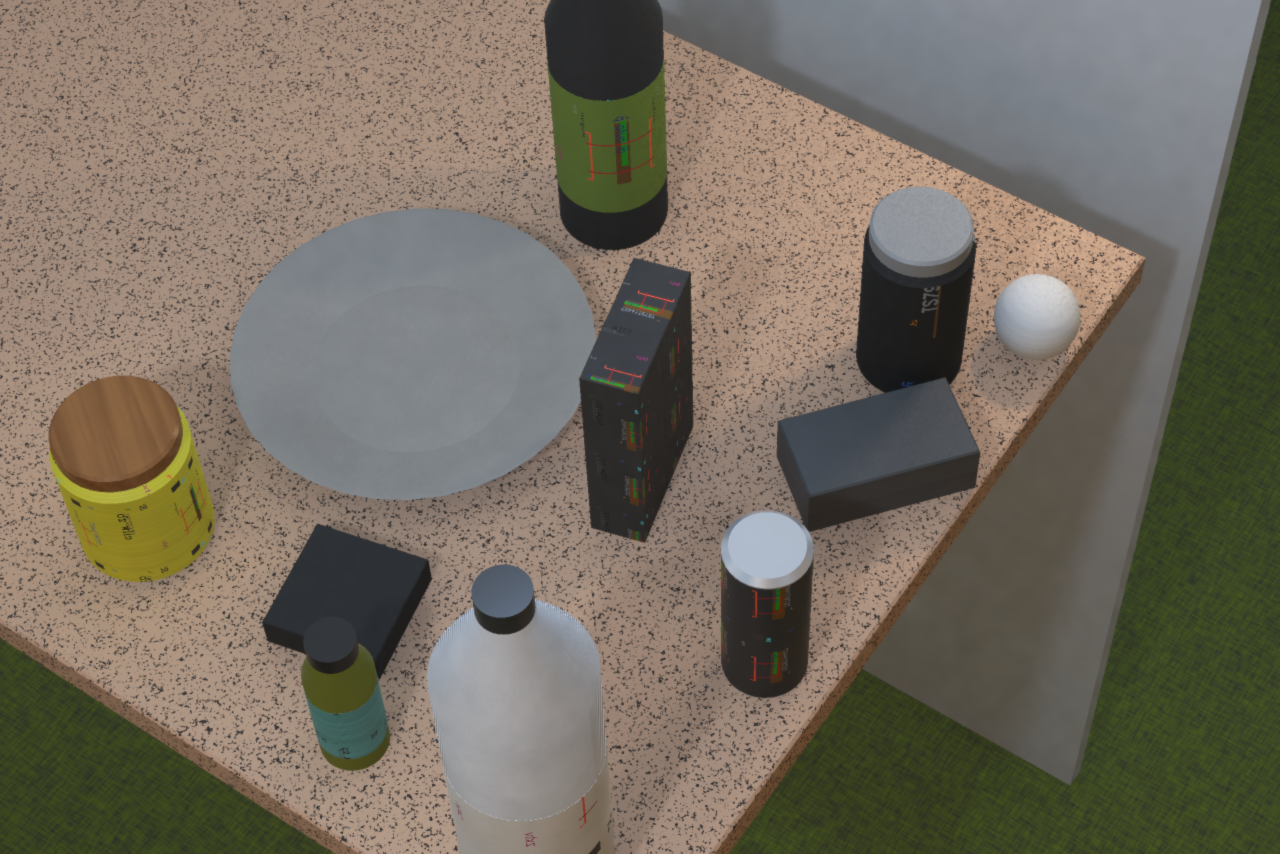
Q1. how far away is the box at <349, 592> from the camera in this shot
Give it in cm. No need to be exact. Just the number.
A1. 153

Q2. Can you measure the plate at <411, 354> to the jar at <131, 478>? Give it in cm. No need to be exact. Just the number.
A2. 25

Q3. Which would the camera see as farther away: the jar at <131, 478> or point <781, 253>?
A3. point <781, 253>

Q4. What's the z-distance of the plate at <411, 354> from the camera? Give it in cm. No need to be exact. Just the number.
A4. 166

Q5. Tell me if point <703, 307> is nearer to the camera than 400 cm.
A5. Yes.

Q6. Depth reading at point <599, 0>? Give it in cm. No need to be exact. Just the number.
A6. 155

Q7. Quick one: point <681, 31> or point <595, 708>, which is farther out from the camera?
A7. point <681, 31>

